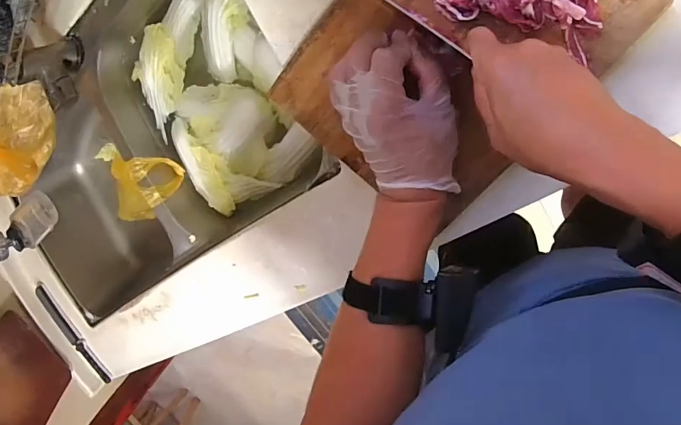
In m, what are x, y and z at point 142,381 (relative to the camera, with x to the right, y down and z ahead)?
(-0.443, 0.353, 0.845)

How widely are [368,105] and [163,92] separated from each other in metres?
0.389

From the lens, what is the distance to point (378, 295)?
34.3cm

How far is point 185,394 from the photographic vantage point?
85.66 inches

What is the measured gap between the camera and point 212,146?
59.7cm

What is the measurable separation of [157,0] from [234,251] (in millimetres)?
350

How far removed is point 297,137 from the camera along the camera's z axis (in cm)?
54.9

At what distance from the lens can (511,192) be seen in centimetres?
39.0

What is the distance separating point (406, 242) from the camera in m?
0.345

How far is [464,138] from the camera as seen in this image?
0.377 meters

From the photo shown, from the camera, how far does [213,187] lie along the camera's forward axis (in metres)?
0.610

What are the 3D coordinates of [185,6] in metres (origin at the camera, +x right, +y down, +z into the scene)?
(-0.218, -0.261, 0.521)

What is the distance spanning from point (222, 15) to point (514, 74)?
1.290ft

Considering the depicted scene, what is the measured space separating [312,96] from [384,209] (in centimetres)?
12.8

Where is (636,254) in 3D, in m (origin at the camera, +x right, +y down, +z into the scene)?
(0.202, 0.032, 0.260)

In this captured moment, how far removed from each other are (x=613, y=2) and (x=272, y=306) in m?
0.505

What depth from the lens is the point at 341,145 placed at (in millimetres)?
419
